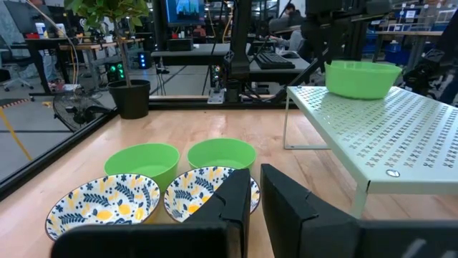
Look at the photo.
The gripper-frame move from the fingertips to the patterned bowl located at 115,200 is 171 mm left, 144 mm down and 171 mm forward.
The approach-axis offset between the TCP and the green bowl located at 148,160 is 286 mm.
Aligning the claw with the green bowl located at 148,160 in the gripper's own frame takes 163 mm left and 140 mm down.
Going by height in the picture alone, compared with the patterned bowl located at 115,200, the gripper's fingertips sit higher.
